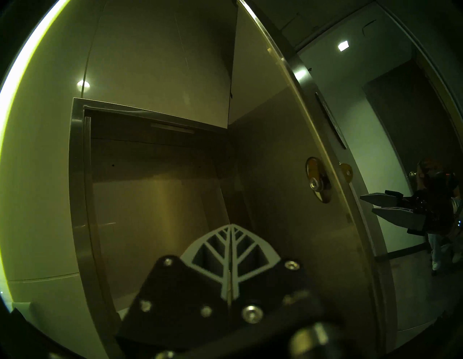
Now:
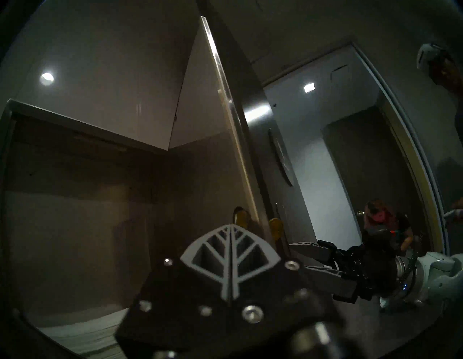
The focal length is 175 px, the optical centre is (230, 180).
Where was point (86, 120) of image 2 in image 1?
[153, 109]
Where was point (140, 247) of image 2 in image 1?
[216, 216]
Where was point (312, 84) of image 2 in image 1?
[345, 42]
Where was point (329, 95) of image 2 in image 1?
[365, 51]
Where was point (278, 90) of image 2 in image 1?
[312, 52]
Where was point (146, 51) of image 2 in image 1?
[182, 38]
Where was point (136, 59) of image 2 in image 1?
[176, 47]
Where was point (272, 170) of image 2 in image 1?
[327, 133]
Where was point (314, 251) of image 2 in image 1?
[382, 199]
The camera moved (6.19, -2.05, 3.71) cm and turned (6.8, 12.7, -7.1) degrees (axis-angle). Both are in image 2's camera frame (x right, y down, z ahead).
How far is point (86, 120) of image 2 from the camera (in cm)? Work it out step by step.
In image 1: (153, 109)
Lens distortion: too large to triangulate
Estimated depth ≈ 33.0 cm
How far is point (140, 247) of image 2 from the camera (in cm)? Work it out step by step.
In image 1: (216, 216)
Lens distortion: too large to triangulate
Estimated depth ≈ 39.3 cm
